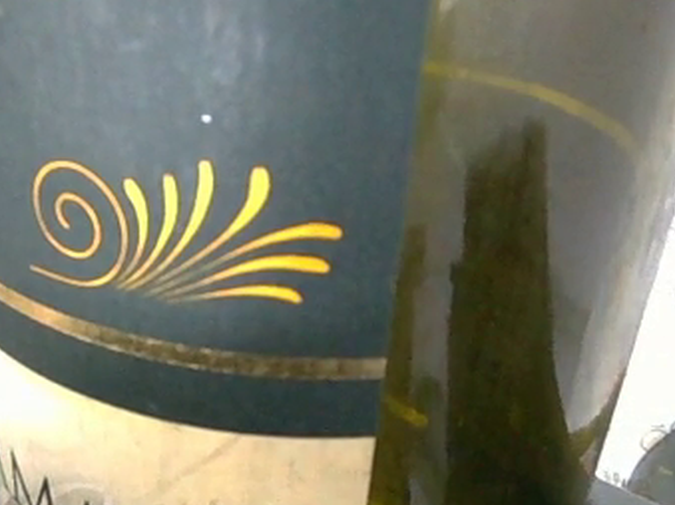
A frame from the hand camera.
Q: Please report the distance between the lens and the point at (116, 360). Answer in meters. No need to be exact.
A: 0.06m
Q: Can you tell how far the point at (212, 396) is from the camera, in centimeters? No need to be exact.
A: 6cm
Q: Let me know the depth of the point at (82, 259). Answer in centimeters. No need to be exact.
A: 6cm
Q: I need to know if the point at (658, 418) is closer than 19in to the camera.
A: yes
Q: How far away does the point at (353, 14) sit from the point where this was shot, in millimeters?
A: 55mm
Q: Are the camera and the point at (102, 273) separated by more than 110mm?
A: no
